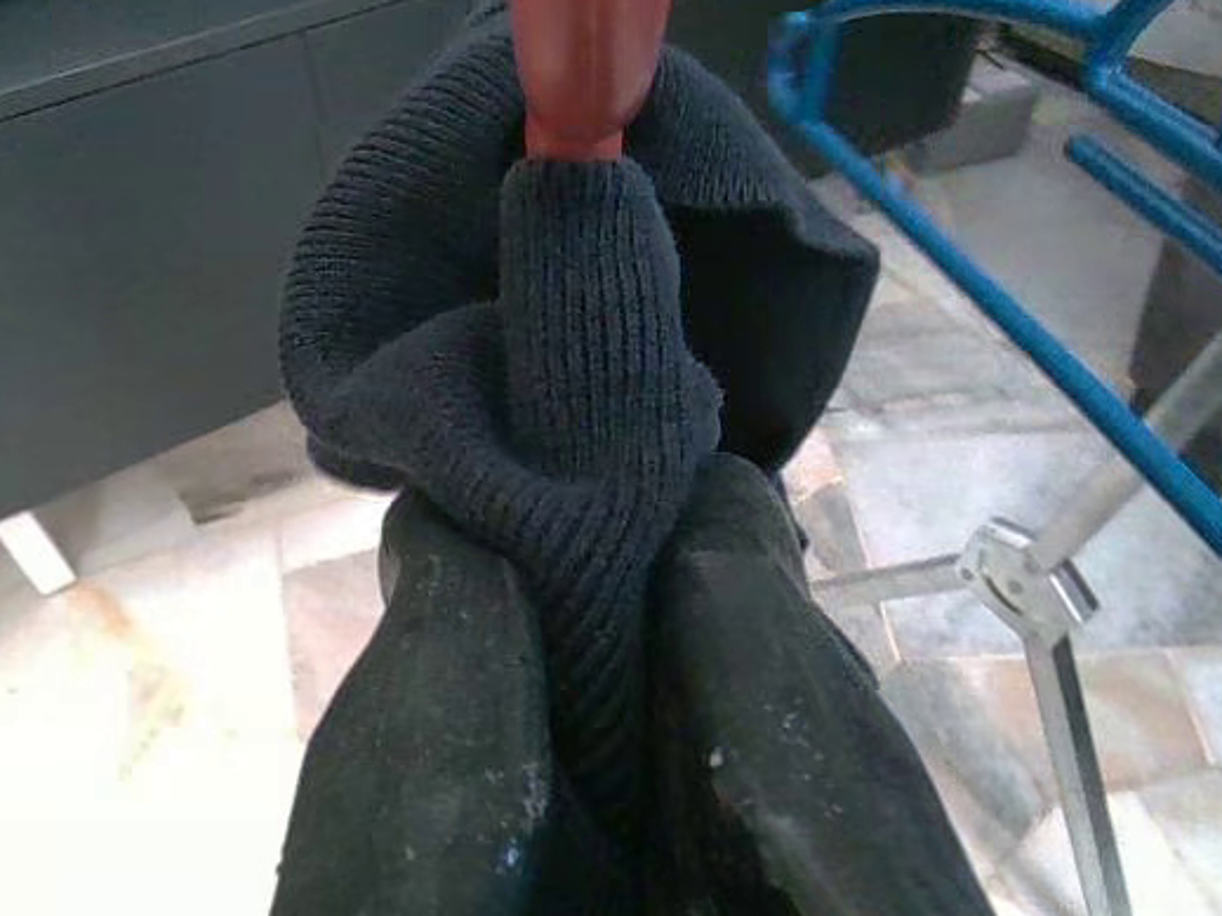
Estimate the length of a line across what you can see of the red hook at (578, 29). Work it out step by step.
True size ≈ 1.1 cm
Endpoints: (514, 29), (662, 29)
Size in the image = 662 - 514 = 148 px
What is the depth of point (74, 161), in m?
0.587
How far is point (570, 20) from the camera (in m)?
0.065
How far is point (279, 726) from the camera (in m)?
0.854
